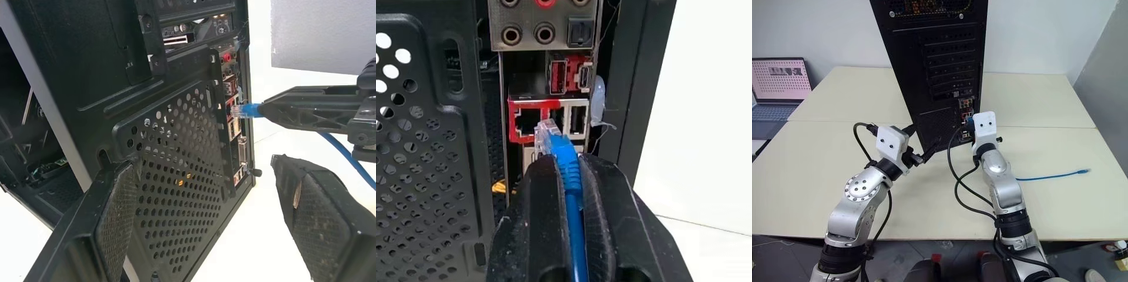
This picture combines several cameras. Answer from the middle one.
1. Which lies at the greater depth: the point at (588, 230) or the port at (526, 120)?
The port at (526, 120)
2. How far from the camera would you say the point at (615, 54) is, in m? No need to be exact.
0.13 metres
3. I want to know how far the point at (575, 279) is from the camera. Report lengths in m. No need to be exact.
0.07 metres
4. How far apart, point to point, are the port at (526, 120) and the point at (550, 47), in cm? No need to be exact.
3 centimetres
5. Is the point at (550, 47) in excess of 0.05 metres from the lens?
Yep
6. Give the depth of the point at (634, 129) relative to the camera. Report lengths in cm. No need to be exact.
15 centimetres
